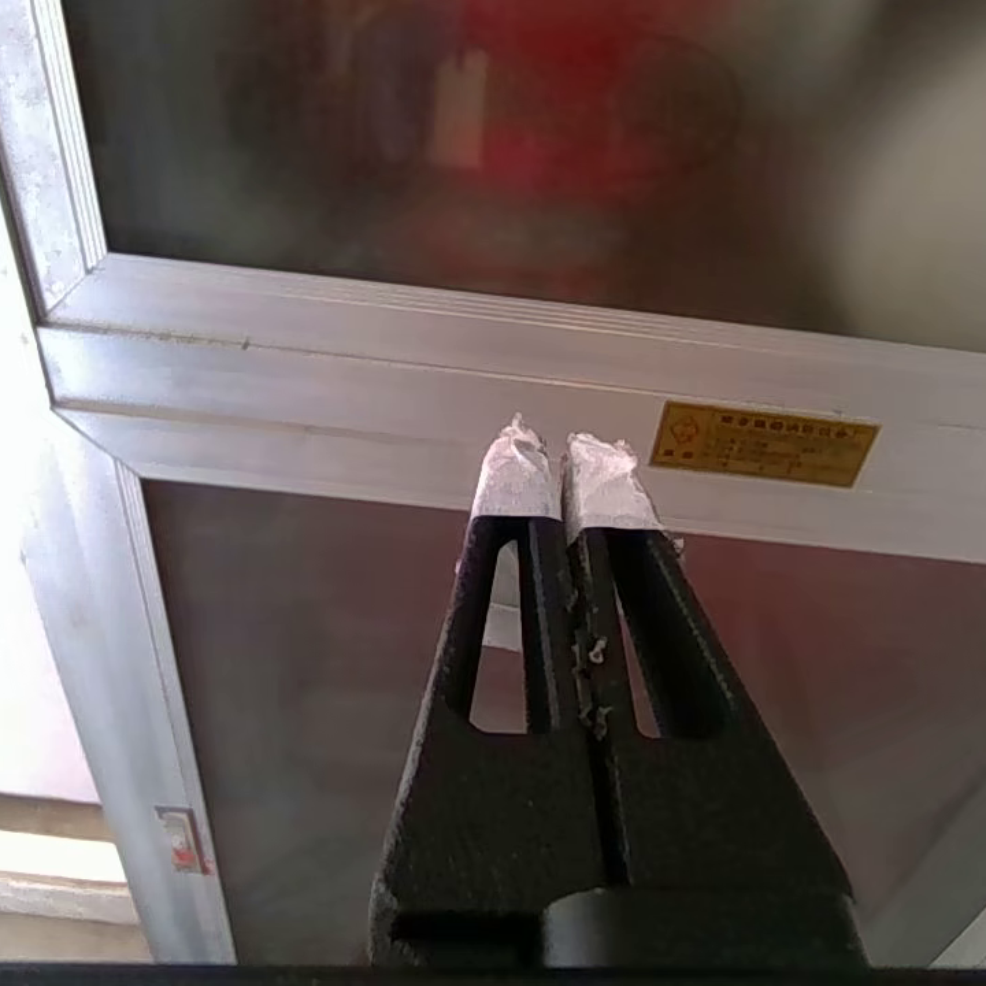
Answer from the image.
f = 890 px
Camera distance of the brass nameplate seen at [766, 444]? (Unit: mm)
371 millimetres, roughly.

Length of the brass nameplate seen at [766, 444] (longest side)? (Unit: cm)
I make the brass nameplate seen at [766, 444] about 9 centimetres.

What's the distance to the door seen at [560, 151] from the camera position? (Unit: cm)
That's 32 centimetres.

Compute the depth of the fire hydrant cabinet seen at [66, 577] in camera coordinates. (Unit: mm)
That's 450 millimetres.

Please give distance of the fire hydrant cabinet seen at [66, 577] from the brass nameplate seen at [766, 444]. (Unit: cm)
Around 35 centimetres.

